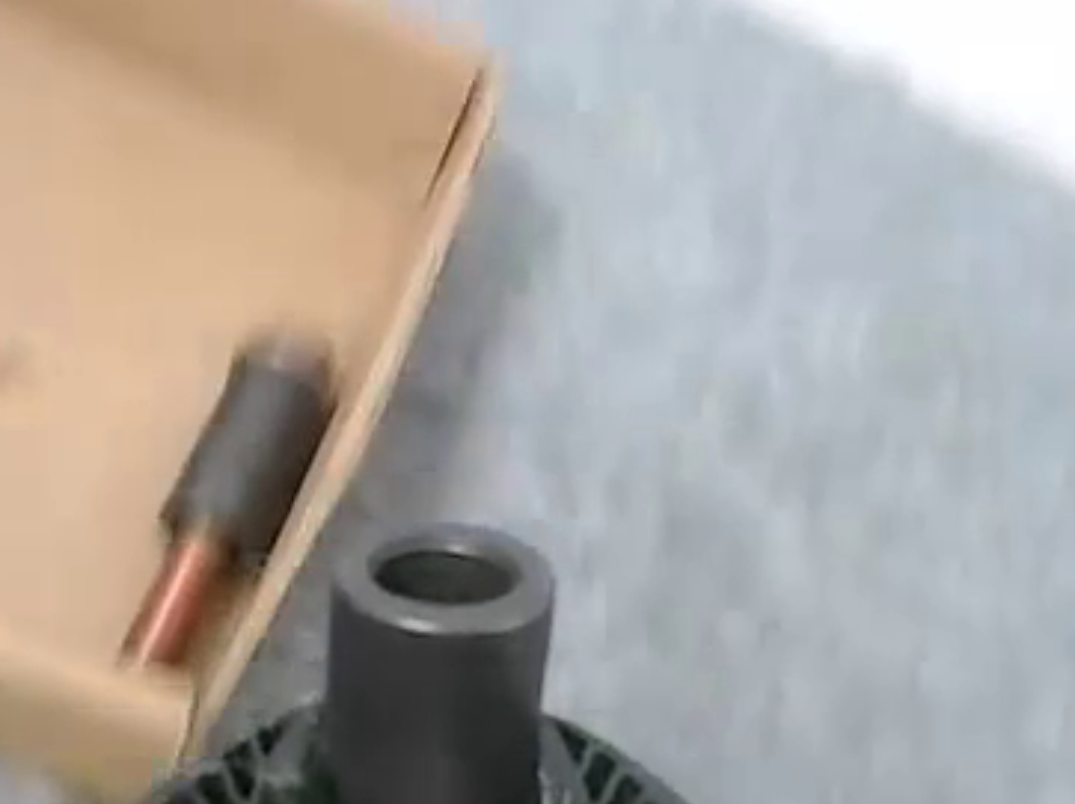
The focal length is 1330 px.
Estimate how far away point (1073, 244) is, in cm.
35.9
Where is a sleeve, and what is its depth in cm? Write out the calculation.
Location: (440, 669)
Edges: (323, 740), (539, 755)
Span in pixels = √((539 - 323)² + (755 - 740)²) = 217 px
Real span ≈ 1.9 cm
Distance = focal length · real span / span in pixels = 1330 · 1.9 / 217 = 11.6 cm
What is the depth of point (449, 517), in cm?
25.0
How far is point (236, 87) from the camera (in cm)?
27.7
